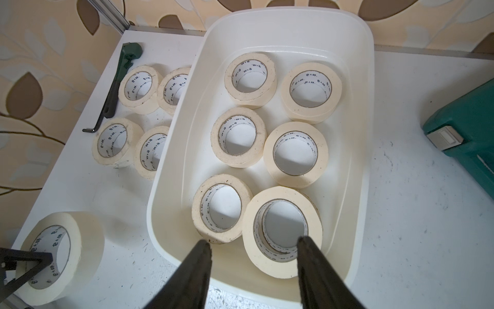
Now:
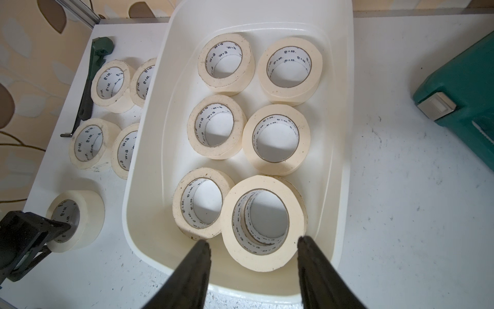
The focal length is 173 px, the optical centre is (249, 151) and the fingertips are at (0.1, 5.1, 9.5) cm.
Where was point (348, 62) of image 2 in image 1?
[369, 91]
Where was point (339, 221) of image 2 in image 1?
[357, 236]
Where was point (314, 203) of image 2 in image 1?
[328, 217]
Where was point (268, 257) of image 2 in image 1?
[287, 264]
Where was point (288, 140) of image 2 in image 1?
[305, 156]
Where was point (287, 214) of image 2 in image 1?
[305, 226]
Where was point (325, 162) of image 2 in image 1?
[340, 179]
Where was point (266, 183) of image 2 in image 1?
[287, 194]
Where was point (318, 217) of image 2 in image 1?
[331, 231]
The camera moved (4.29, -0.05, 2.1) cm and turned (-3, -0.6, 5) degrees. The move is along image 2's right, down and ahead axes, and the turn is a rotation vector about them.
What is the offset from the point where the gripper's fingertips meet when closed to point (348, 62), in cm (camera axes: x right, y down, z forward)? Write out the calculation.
Same point in image 1: (369, 91)
Lens distortion: small
Corrected for the turn = (369, 91) rotated by (3, 0.6, -5) degrees = (368, 69)
Disparity in x = 368 - 348 = 20 px
Pixels from centre = 368 - 249 = 119 px
Depth = (focal length * move right - pixels from centre * move ahead) / disparity = (173 * 4.29 - 119 * 2.1) / 20 = (742.17 - 249.9) / 20 = 492.27 / 20 = 24.6 cm
Right of the camera ~ 14.1 cm
Down from the camera ~ -11.9 cm
Offset = (right, down, depth) - fingertips = (14.1, -11.9, 24.6) - (0.1, 5.1, 9.5) = (14.0, -17.0, 15.1) cm
Between the fingers? no
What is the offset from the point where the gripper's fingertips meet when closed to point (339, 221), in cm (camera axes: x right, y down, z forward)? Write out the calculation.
Same point in image 1: (357, 236)
Lens distortion: small
Corrected for the turn = (357, 236) rotated by (3, 0.6, -5) degrees = (364, 216)
Disparity in x = 364 - 339 = 25 px
Pixels from centre = 364 - 249 = 115 px
Depth = (focal length * move right - pixels from centre * move ahead) / disparity = (173 * 4.29 - 115 * 2.1) / 25 = (742.17 - 241.5) / 25 = 500.67 / 25 = 20.0 cm
Right of the camera ~ 10.4 cm
Down from the camera ~ 7.5 cm
Offset = (right, down, depth) - fingertips = (10.4, 7.5, 20.0) - (0.1, 5.1, 9.5) = (10.3, 2.4, 10.5) cm
Between the fingers? no
